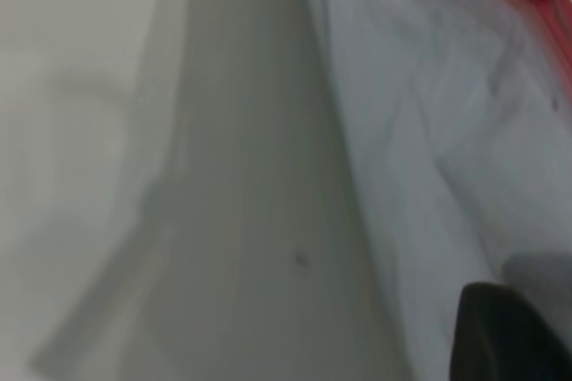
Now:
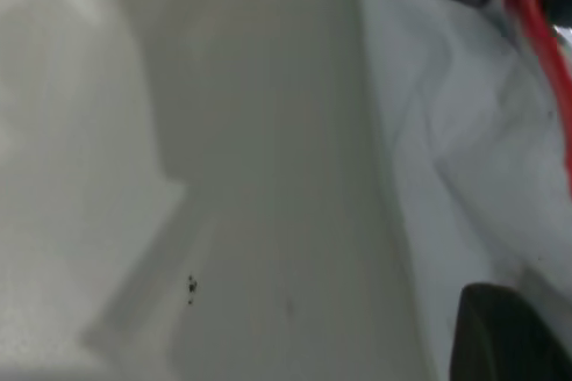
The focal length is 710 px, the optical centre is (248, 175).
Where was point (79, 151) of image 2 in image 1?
[216, 132]
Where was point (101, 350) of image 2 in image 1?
[206, 297]
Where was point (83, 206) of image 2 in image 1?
[211, 176]
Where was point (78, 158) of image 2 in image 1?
[214, 137]
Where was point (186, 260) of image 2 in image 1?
[284, 244]
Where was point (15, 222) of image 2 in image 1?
[158, 174]
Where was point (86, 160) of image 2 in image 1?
[220, 141]
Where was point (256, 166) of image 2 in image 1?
[352, 184]
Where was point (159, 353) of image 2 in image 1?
[251, 315]
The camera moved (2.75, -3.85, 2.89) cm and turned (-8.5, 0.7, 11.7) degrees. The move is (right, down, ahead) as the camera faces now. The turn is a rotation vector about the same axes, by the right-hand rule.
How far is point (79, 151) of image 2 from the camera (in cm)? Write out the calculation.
Same point in image 1: (216, 132)
Lens distortion: small
With the camera's turn undone = (216, 132) rotated by (8.5, -0.7, -11.7) degrees = (188, 34)
Parallax in y = 34 - 151 = -117 px
Pixels from centre = 34 - 175 = -141 px
Depth = (focal length * move down - pixels from centre * move ahead) / parallax = (710 * (-3.85) - (-141) * 2.89) / (-117) = (-2733.5 - (-407.49)) / (-117) = -2326.01 / (-117) = 19.9 cm
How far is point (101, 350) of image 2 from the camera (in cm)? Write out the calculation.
Same point in image 1: (206, 297)
Lens distortion: small
With the camera's turn undone = (206, 297) rotated by (8.5, -0.7, -11.7) degrees = (213, 198)
Parallax in y = 198 - 350 = -152 px
Pixels from centre = 198 - 175 = 23 px
Depth = (focal length * move down - pixels from centre * move ahead) / parallax = (710 * (-3.85) - 23 * 2.89) / (-152) = (-2733.5 - 66.47) / (-152) = -2799.97 / (-152) = 18.4 cm
